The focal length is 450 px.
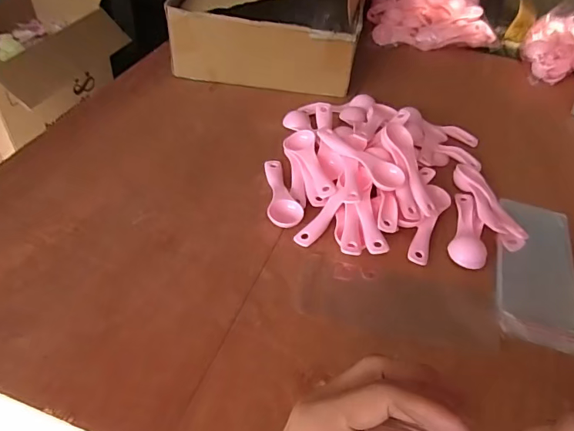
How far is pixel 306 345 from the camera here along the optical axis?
36.7 cm

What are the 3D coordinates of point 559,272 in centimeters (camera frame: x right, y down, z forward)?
(27.1, 5.7, 44.1)

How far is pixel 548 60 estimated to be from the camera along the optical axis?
72.9cm

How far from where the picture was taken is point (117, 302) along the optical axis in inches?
15.05

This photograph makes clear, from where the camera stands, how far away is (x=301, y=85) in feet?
2.15

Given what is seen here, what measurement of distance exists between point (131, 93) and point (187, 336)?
1.383 ft

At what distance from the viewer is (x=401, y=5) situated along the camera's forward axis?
85.4 centimetres

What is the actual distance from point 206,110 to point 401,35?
0.41 m

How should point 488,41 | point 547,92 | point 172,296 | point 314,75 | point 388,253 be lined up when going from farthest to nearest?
1. point 488,41
2. point 547,92
3. point 314,75
4. point 388,253
5. point 172,296

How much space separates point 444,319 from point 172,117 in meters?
0.43

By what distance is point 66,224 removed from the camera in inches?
17.83

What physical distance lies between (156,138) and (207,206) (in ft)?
0.52

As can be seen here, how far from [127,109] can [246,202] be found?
0.25 meters

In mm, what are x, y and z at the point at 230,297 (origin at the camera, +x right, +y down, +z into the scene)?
(-50, 73, 397)

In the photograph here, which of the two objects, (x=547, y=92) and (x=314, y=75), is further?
(x=547, y=92)

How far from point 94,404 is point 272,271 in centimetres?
18.1

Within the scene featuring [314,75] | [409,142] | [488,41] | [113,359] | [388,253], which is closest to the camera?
[113,359]

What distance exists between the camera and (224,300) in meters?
0.39

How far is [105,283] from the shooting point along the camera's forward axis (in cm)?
39.8

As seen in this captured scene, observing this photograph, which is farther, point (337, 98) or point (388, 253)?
point (337, 98)

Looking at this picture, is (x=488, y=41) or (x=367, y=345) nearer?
(x=367, y=345)

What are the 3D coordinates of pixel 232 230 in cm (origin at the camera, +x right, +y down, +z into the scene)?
(-5.6, 1.6, 45.9)

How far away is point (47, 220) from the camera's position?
452 millimetres
